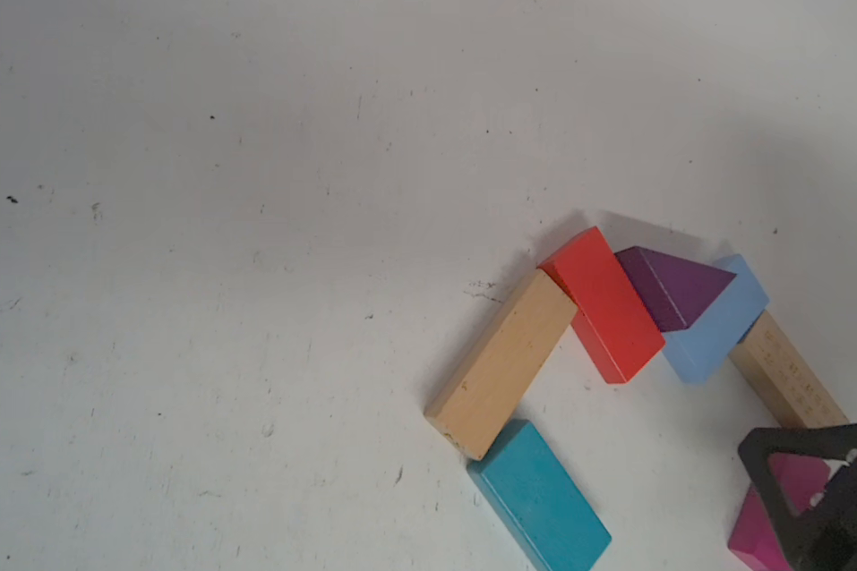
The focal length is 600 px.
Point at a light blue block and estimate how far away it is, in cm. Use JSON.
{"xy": [526, 484], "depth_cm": 23.6}
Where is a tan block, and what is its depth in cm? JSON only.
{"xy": [472, 409], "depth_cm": 23.5}
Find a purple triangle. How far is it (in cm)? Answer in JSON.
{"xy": [674, 283], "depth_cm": 26.5}
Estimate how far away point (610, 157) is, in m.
0.307
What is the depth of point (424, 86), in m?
0.275
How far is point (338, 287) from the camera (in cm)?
24.0
